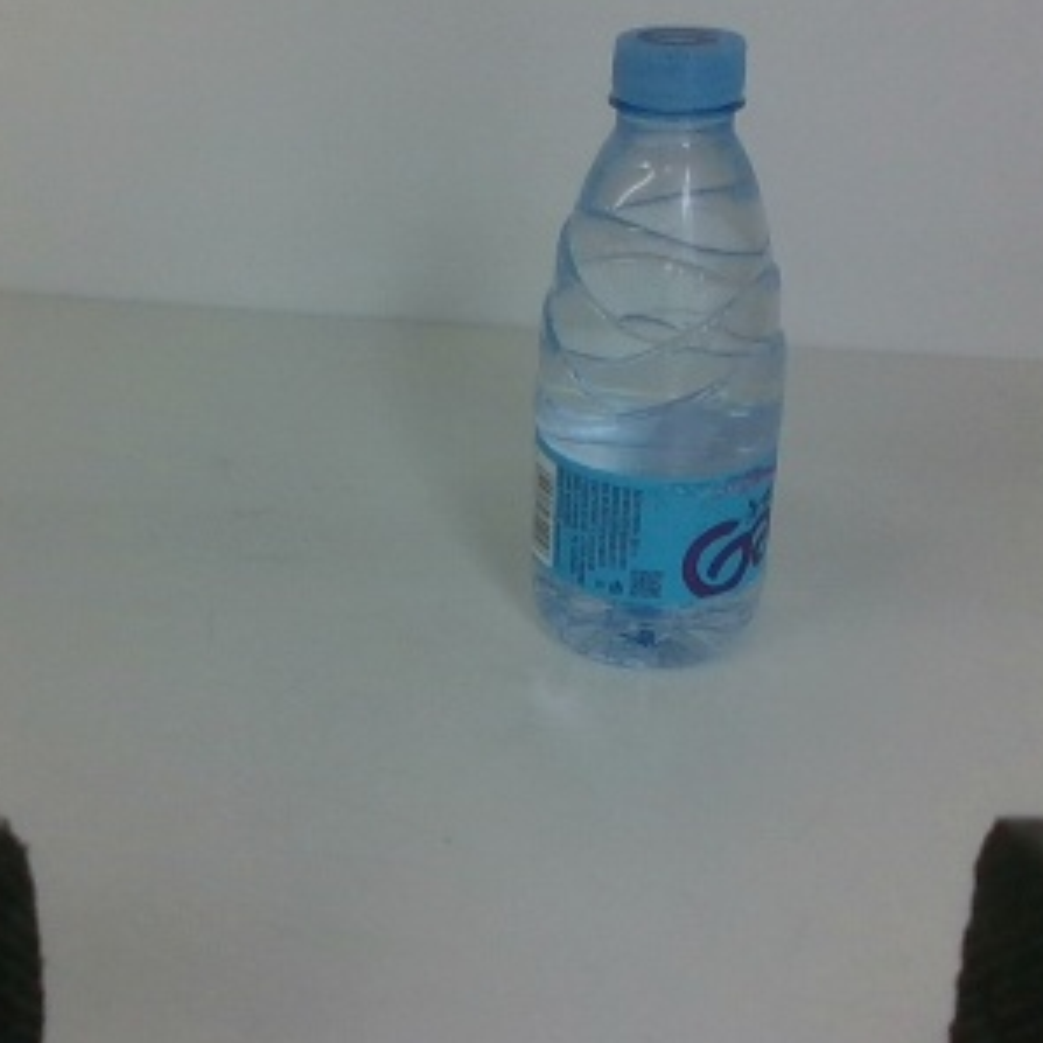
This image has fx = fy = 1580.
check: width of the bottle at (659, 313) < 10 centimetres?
yep
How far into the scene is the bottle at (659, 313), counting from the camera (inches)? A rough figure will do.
That's 15 inches.
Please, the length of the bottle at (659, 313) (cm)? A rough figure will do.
That's around 17 centimetres.
